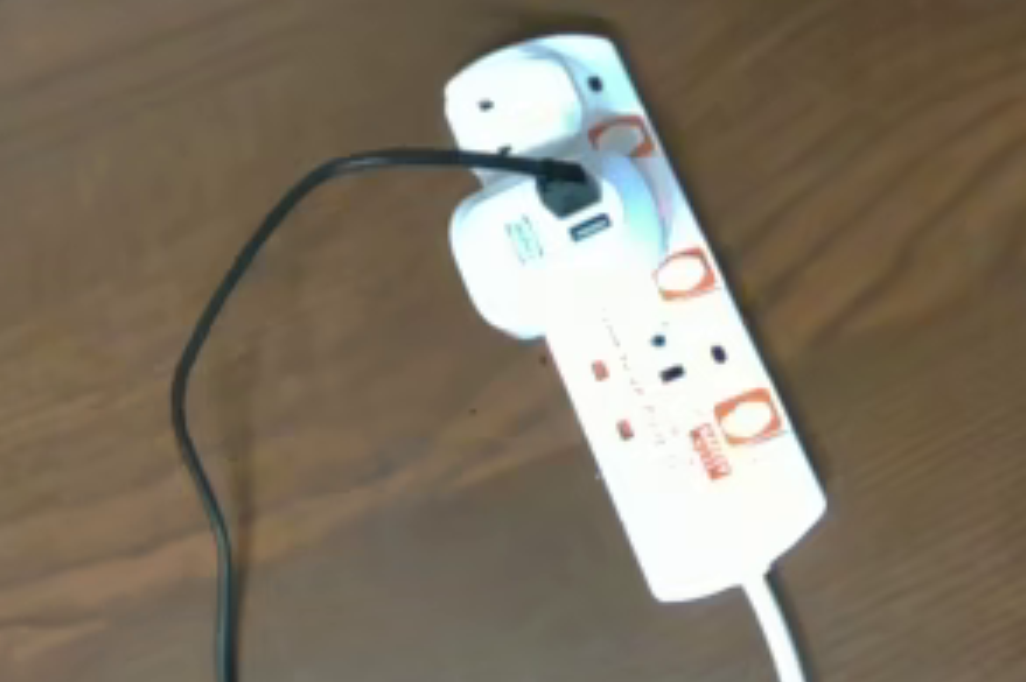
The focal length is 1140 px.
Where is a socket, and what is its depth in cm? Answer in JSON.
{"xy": [614, 295], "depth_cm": 39.7}
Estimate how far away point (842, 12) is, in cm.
43.7
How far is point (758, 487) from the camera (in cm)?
37.9
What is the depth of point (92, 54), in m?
0.490
